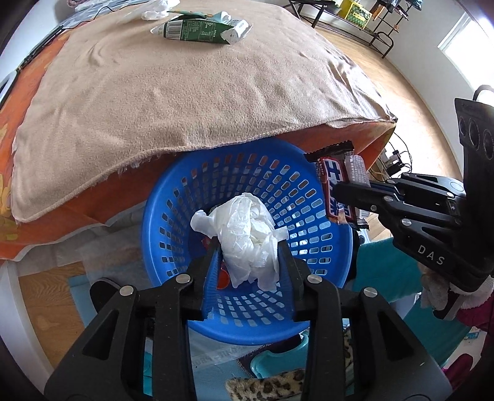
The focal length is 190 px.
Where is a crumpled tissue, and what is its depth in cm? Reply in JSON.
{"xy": [247, 238], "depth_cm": 10.2}
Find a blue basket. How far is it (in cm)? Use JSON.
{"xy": [309, 197], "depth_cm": 28.0}
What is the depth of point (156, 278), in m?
0.15
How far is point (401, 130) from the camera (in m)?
0.89
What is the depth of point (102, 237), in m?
0.35
